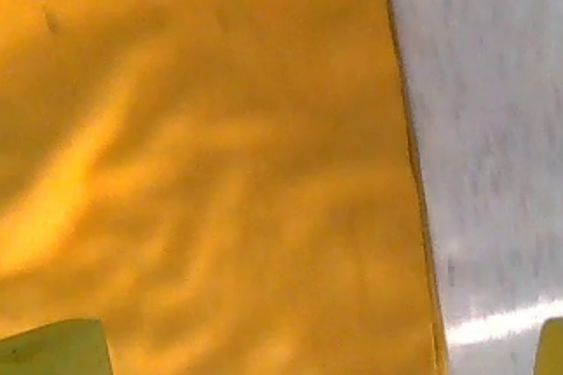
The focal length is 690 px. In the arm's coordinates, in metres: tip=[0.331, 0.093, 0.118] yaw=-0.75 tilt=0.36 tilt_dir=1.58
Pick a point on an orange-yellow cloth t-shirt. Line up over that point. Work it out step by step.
Orange-yellow cloth t-shirt: pixel (74, 61)
Going straight down, the gripper lands at: (414, 148)
Offset right in the image ~ -0.106 m
Offset up in the image ~ 0.023 m
Image right, in the arm's axes = (cos(yaw), sin(yaw)) = (cos(-0.75), sin(-0.75)) = (0.732, -0.682)
Image up, in the arm's axes = (-sin(yaw), cos(yaw)) = (0.682, 0.732)
Move = offset right * image right + offset up * image up = -0.106 * (0.732, -0.682) + 0.023 * (0.682, 0.732) = (-0.062, 0.089) m
Target = tip + move = (0.331, 0.093) + (-0.062, 0.089) = (0.269, 0.182) m
Distance to move = sqrt((-0.062)**2 + 0.089**2) = 0.108 m
Lined up before the move (within 0.02 m)? 0.108 >= 0.02, so no
